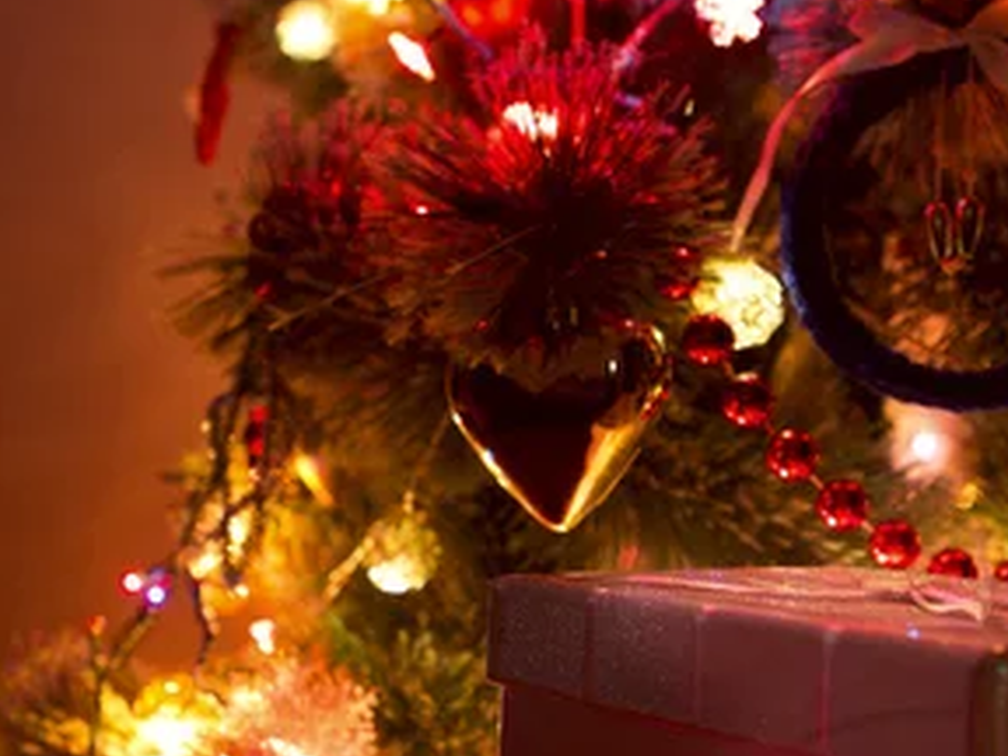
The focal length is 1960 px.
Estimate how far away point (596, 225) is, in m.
0.578
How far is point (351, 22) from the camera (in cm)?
78.7
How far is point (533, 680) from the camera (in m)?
0.562
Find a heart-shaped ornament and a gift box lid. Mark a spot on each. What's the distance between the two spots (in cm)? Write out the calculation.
Heart-shaped ornament: pixel (561, 425), depth ≈ 58.5 cm
Gift box lid: pixel (897, 666), depth ≈ 47.5 cm
Gap in the image plane ≈ 9.8 cm
Depth gap = 58.5 - 47.5 = 11.0 cm
Straight-line distance = sqrt(gap in the image plane^2 + depth gap^2) = sqrt(9.8^2 + 11.0^2) = 14.7 cm
